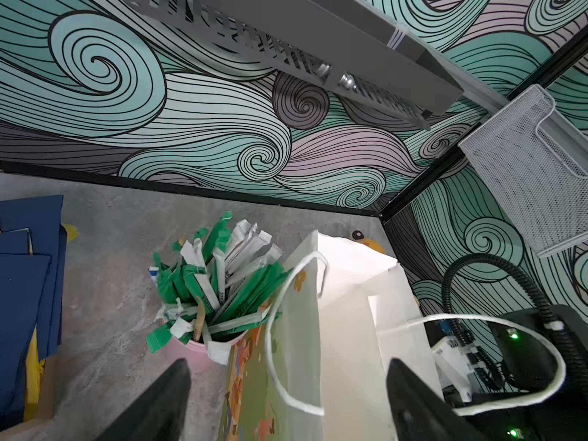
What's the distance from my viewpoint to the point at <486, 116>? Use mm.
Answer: 606 millimeters
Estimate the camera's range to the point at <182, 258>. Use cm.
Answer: 23.3 centimeters
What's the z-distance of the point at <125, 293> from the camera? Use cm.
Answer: 37.2 centimeters
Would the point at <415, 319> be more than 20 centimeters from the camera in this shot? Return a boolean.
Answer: true
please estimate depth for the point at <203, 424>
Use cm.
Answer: 32.9 centimeters
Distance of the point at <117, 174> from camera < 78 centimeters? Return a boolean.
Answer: true
